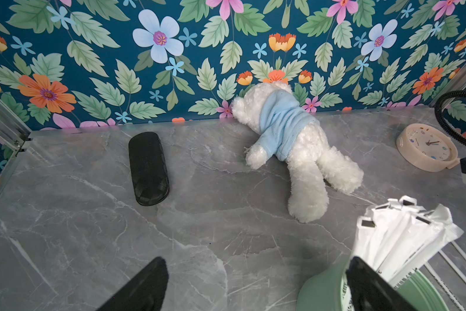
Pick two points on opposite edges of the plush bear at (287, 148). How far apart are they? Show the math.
Real size ≈ 25.4 cm
Endpoints: (244, 97), (326, 193)
Apparent size = √((326 - 244)² + (193 - 97)²) = 126 px
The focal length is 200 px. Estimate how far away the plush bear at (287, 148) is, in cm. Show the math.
Distance = focal length × real size / apparent size = 200 × 25.4 / 126 = 40.3 cm
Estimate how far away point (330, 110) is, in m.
0.594
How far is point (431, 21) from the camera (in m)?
0.468
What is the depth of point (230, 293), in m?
0.302
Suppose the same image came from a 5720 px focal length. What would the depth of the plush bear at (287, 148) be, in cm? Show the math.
Distance = focal length × real size / apparent size = 5720 × 25.4 / 126 = 1153.1 cm
